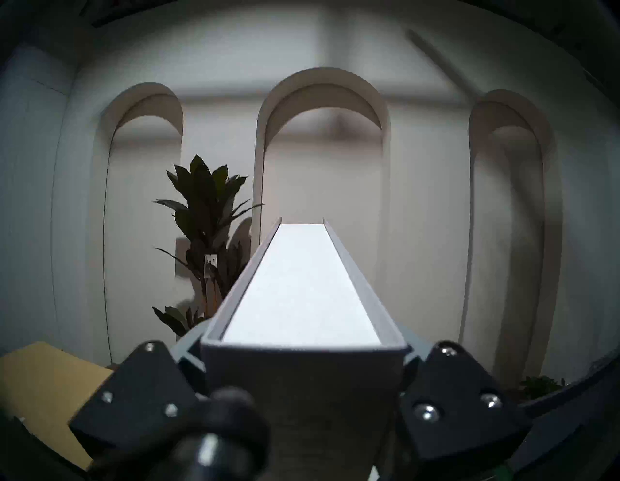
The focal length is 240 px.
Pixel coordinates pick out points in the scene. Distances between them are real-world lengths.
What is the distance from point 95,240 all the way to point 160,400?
220.8 cm

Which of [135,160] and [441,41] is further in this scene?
[135,160]

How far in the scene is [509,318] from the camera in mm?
1472

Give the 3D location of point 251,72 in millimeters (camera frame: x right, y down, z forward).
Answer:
(-339, -1049, 1374)

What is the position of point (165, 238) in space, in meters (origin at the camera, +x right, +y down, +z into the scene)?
(-1.013, -0.005, 1.633)

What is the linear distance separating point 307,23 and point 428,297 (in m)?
1.90

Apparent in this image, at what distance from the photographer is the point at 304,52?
1.35 m

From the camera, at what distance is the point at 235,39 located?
1.38m

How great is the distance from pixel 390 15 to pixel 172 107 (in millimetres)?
1686

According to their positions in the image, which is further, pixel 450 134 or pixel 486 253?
pixel 486 253

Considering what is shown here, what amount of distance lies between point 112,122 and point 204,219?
1.39 m

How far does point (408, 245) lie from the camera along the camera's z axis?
1.34 metres

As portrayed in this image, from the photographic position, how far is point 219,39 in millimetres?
1386

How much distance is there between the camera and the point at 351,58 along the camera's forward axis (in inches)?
52.64

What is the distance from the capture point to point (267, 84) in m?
1.37

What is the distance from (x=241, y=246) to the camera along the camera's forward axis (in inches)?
53.68

